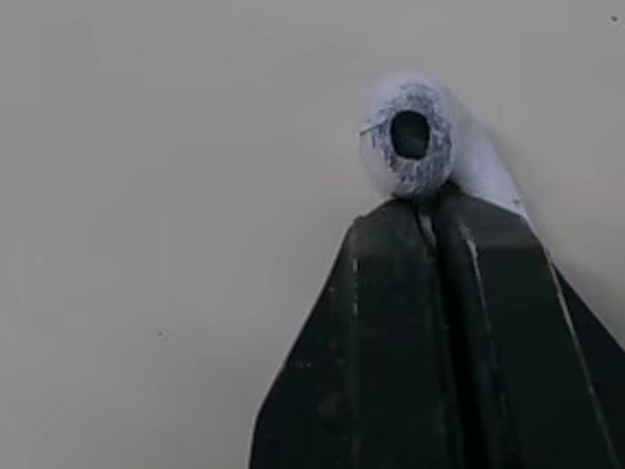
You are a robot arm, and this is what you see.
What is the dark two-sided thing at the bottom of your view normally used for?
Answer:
It is used for grasping and holding objects.
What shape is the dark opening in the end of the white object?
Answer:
A rounded oval
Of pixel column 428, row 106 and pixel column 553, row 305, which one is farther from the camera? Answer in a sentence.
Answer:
I'd go with pixel column 428, row 106.
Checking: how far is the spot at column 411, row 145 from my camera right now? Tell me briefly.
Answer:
3.9 inches or so.
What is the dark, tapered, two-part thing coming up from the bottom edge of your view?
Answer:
Your gripper's jaws
